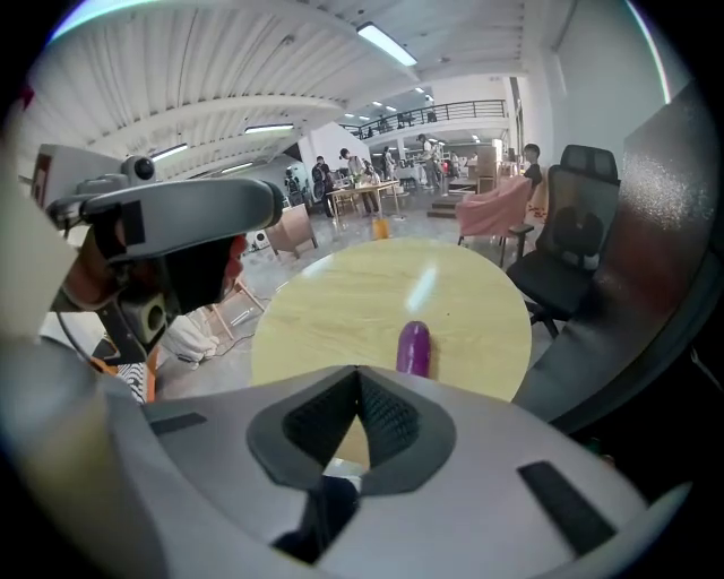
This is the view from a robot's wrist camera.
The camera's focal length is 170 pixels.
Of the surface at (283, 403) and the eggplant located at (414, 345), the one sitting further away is the eggplant located at (414, 345).
